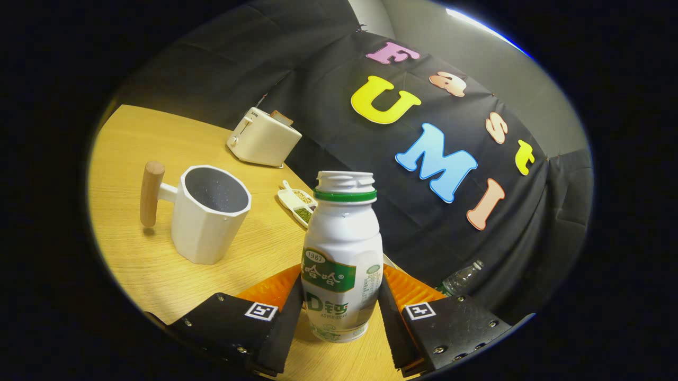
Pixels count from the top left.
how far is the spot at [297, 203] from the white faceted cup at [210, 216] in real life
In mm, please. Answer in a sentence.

The distance is about 301 mm.

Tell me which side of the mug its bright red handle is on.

The mug's handle is on the left side, but it is brown and wood-like rather than bright red.

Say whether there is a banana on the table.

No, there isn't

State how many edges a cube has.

12 edges

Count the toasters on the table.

One

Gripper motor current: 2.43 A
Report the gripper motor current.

2.43 A

